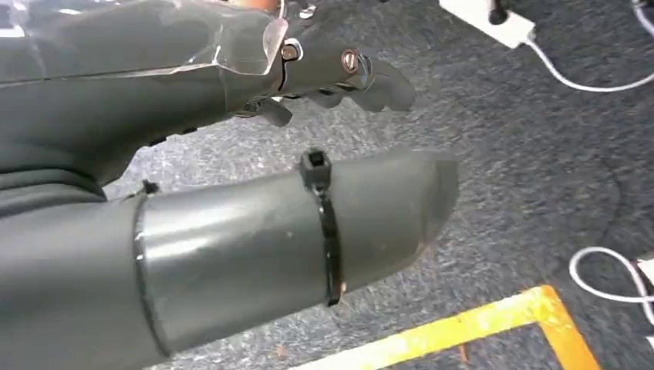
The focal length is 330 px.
point column 382, row 290 z-depth	24.9 inches.
camera range to point column 446, row 85	28.4 inches.
camera depth of point column 310, row 354	25.5 inches.
